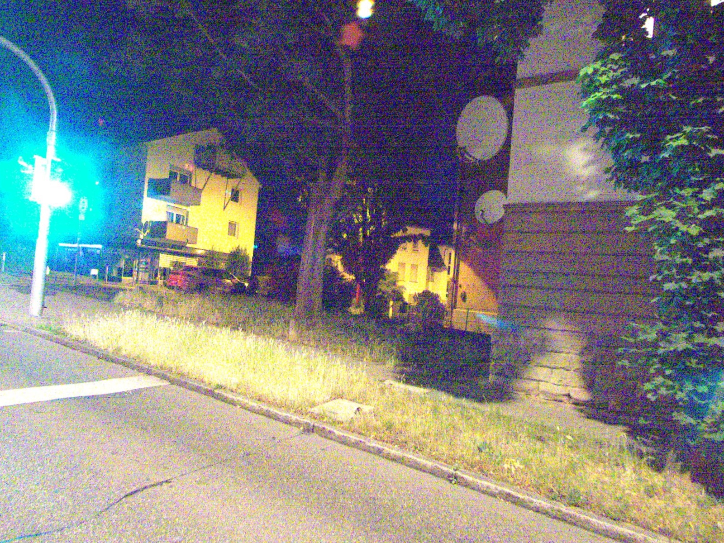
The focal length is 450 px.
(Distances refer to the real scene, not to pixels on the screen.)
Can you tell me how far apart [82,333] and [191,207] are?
26.5 metres

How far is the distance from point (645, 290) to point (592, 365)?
4.10 feet

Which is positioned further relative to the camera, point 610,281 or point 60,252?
point 60,252

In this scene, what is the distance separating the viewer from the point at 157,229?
2896cm

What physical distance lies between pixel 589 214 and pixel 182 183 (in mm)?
27983

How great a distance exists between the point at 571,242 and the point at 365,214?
16931 mm

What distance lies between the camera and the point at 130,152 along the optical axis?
1171 inches

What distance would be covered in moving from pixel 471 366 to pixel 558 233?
3.27 meters

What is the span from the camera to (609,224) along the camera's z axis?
22.3ft

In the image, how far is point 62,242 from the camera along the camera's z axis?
3331cm

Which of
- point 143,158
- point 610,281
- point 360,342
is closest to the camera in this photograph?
point 610,281

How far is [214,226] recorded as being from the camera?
34.0 m

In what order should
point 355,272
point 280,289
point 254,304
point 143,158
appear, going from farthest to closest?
point 143,158
point 355,272
point 280,289
point 254,304

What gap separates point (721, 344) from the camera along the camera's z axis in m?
3.68

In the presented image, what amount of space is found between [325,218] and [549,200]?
6175 mm

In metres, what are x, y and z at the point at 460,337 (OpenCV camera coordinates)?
(3.23, 2.09, 14.75)

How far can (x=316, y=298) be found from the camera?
39.3 feet

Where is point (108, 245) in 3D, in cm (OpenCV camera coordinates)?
(-1718, -174, 2950)

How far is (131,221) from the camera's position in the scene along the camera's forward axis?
29117mm

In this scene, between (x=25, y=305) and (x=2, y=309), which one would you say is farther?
(x=25, y=305)

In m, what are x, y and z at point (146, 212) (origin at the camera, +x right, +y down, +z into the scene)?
(-14.23, -3.75, 28.85)

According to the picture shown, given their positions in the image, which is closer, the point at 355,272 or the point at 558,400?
the point at 558,400

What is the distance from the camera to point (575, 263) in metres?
6.94
